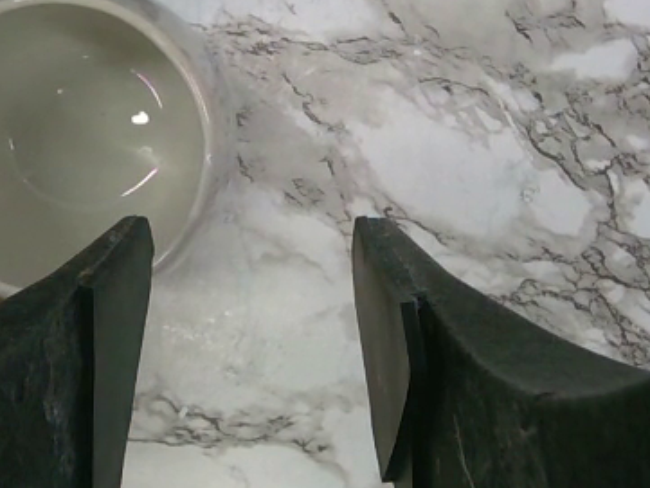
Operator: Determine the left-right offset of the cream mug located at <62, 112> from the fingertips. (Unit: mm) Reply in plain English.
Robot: Looks like 72 mm to the left.
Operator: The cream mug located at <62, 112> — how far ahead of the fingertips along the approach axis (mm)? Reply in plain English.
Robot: Approx. 91 mm.
